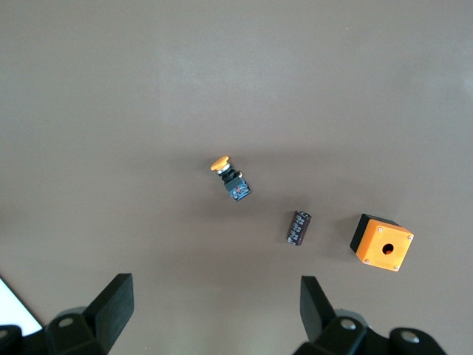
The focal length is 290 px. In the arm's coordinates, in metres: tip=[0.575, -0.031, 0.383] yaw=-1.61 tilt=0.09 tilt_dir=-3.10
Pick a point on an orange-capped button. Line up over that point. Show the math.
Orange-capped button: at (231, 179)
Going straight down, the gripper lands at: (229, 171)
Offset right in the picture ≈ 0.005 m
Offset up in the picture ≈ -0.014 m
Picture right, in the arm's axes = (cos(yaw), sin(yaw)) = (cos(-1.61), sin(-1.61)) = (-0.039, -0.999)
Picture up, in the arm's axes = (-sin(yaw), cos(yaw)) = (0.999, -0.039)
Move = offset right * picture right + offset up * picture up = 0.005 * (-0.039, -0.999) + (-0.014) * (0.999, -0.039) = (-0.014, -0.004) m
New position = tip + move = (0.575, -0.031) + (-0.014, -0.004) = (0.561, -0.035) m
Distance to move = sqrt((-0.014)^2 + (-0.004)^2) = 0.015 m
Already lined up (within 0.02 m)? 0.015 < 0.02, so yes
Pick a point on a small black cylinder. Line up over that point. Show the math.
Small black cylinder: at (298, 227)
Going straight down, the gripper lands at: (229, 171)
Offset right in the picture ≈ 0.131 m
Offset up in the picture ≈ -0.109 m
Picture right, in the arm's axes = (cos(yaw), sin(yaw)) = (cos(-1.61), sin(-1.61)) = (-0.039, -0.999)
Picture up, in the arm's axes = (-sin(yaw), cos(yaw)) = (0.999, -0.039)
Move = offset right * picture right + offset up * picture up = 0.131 * (-0.039, -0.999) + (-0.109) * (0.999, -0.039) = (-0.114, -0.127) m
New position = tip + move = (0.575, -0.031) + (-0.114, -0.127) = (0.461, -0.158) m
Distance to move = sqrt((-0.114)^2 + (-0.127)^2) = 0.171 m
Already lined up (within 0.02 m)? 0.171 >= 0.02, so no
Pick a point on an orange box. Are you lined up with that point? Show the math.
Orange box: at (382, 242)
Going straight down, the gripper lands at: (229, 171)
Offset right in the picture ≈ 0.277 m
Offset up in the picture ≈ -0.128 m
Picture right, in the arm's axes = (cos(yaw), sin(yaw)) = (cos(-1.61), sin(-1.61)) = (-0.039, -0.999)
Picture up, in the arm's axes = (-sin(yaw), cos(yaw)) = (0.999, -0.039)
Move = offset right * picture right + offset up * picture up = 0.277 * (-0.039, -0.999) + (-0.128) * (0.999, -0.039) = (-0.139, -0.272) m
New position = tip + move = (0.575, -0.031) + (-0.139, -0.272) = (0.436, -0.303) m
Distance to move = sqrt((-0.139)^2 + (-0.272)^2) = 0.305 m
Lined up (within 0.02 m)? 0.305 >= 0.02, so no
